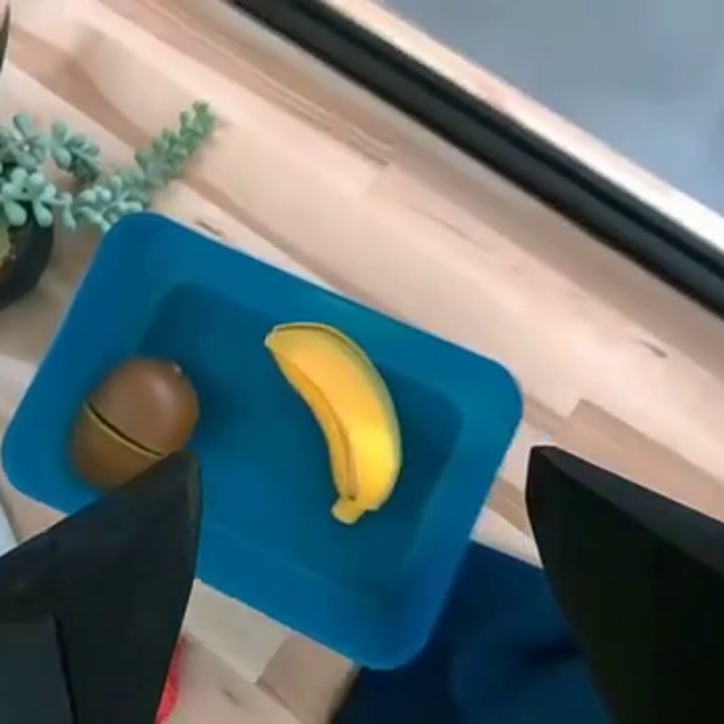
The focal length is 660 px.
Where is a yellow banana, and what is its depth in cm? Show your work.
Location: (326, 365)
Edges: (308, 322), (381, 505)
Span in the image = sqrt((381 - 308)^2 + (505 - 322)^2) = 197 px
Real span: about 9.0 cm
Depth = focal length * real span / span in the image = 660 * 9.0 / 197 = 30.2 cm
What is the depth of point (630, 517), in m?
0.078
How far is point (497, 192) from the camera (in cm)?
33.3
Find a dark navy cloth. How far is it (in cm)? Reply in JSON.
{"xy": [495, 672], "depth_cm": 27.3}
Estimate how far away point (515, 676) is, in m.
0.274
